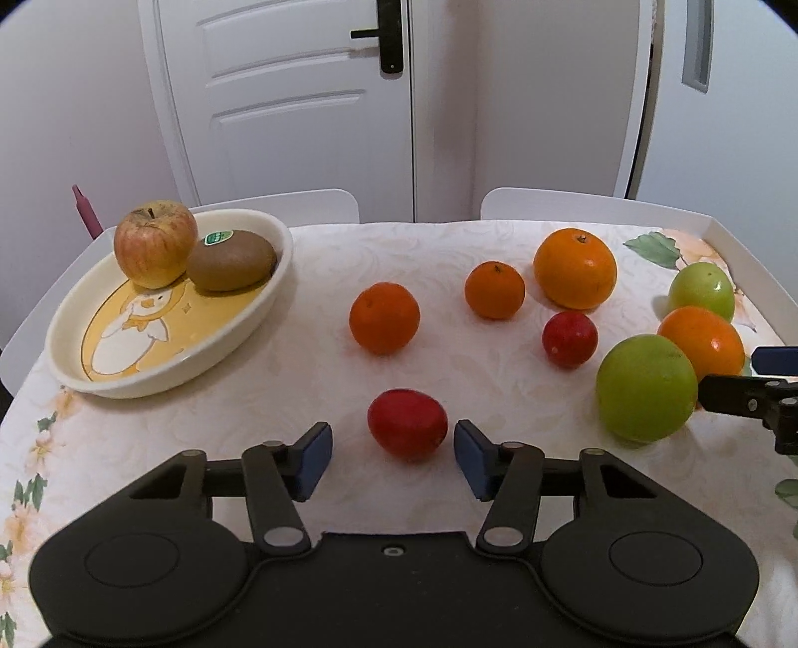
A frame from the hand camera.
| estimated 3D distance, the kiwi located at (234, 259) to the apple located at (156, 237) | 6.7 cm. |
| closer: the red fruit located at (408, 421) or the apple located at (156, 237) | The red fruit. |
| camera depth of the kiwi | 22.2 cm. |
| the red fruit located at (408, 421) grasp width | 3.3 cm. |
